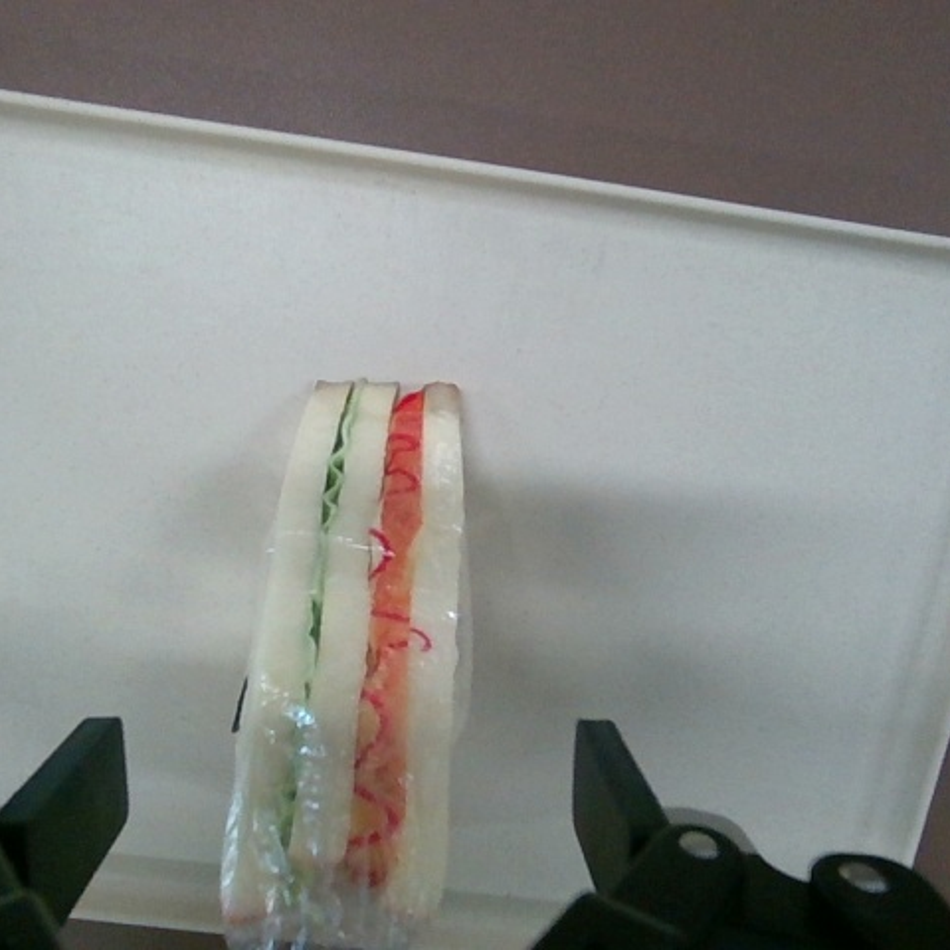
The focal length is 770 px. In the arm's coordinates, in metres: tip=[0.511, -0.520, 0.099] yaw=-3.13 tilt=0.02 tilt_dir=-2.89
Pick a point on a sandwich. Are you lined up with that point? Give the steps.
Sandwich: pixel (390, 574)
Spot straight below the gripper: (359, 698)
Offset right in the picture: about 0.008 m
Offset up in the picture: about 0.023 m
Picture right, in the arm's axes = (cos(yaw), sin(yaw)) = (cos(-3.13), sin(-3.13)) = (-1.000, -0.012)
Picture up, in the arm's axes = (-sin(yaw), cos(yaw)) = (0.012, -1.000)
Move = offset right * picture right + offset up * picture up = 0.008 * (-1.000, -0.012) + 0.023 * (0.012, -1.000) = (-0.008, -0.023) m
Goal = tip + move = (0.511, -0.520) + (-0.008, -0.023) = (0.503, -0.543) m
Length of the move = sqrt((-0.008)^2 + (-0.023)^2) = 0.024 m
Lined up (within 0.02 m)? 0.024 >= 0.02, so no
